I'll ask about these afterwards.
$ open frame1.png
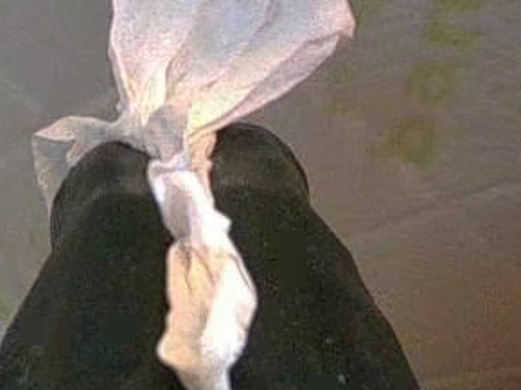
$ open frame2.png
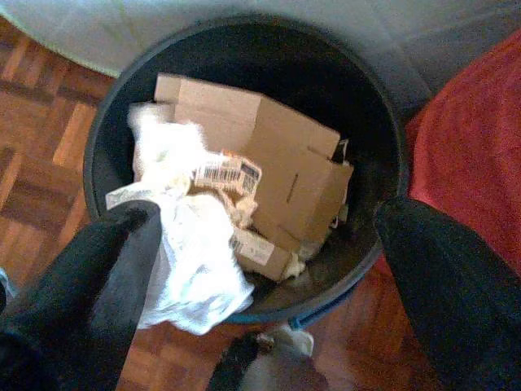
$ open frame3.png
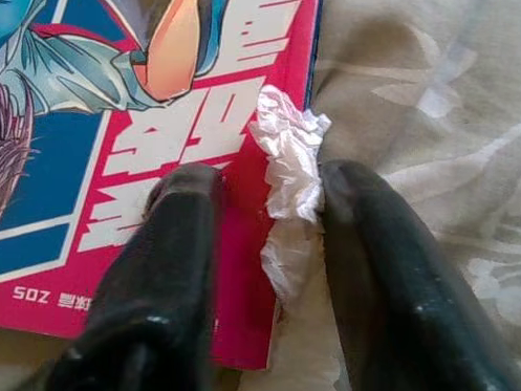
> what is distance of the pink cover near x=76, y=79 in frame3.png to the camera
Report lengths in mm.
Around 119 millimeters
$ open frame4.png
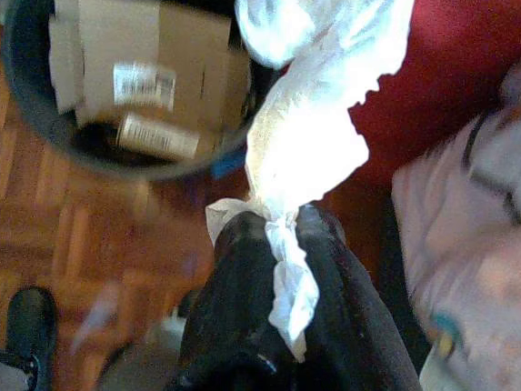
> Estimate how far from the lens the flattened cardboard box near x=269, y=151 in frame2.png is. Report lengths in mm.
Around 409 millimeters
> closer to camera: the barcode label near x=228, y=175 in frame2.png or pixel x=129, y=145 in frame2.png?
Pixel x=129, y=145 in frame2.png
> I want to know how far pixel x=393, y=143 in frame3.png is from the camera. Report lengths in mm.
Around 106 millimeters
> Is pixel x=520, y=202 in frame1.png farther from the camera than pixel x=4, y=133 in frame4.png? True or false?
False
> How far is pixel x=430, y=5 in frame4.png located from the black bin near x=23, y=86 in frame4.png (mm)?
Around 396 millimeters
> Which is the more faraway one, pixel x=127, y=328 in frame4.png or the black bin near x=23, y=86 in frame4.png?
Pixel x=127, y=328 in frame4.png
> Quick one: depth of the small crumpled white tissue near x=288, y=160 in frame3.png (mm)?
Around 104 millimeters
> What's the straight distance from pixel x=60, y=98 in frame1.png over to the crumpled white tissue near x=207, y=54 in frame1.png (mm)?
Around 189 millimeters
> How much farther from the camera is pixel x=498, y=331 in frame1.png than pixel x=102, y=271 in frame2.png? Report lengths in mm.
244 millimeters
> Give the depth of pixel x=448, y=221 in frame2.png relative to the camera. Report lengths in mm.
Around 76 millimeters
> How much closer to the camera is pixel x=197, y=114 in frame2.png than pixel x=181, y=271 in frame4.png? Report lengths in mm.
253 millimeters
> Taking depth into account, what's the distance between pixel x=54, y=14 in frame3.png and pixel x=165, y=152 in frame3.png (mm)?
Around 57 millimeters
